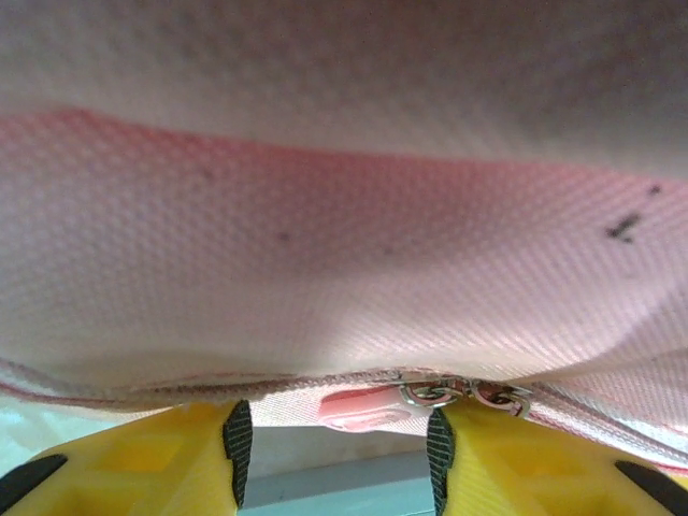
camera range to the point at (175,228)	5 cm
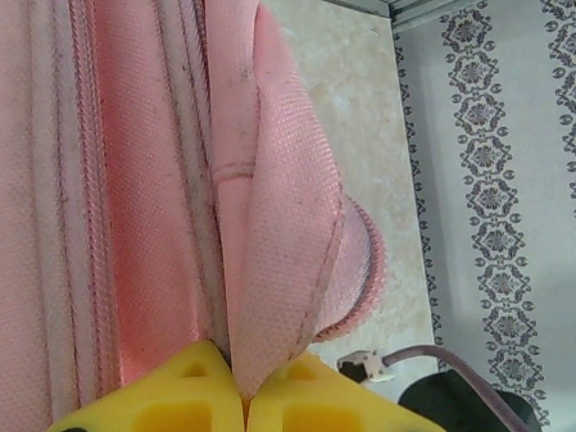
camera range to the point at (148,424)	7 cm
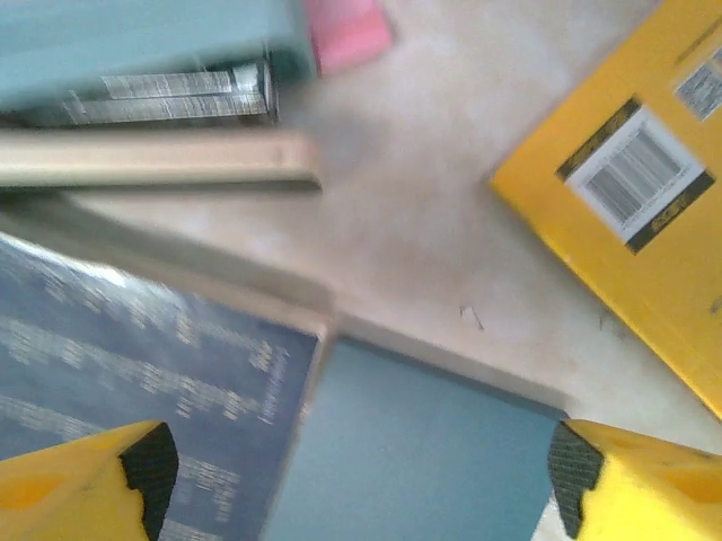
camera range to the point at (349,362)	16 cm
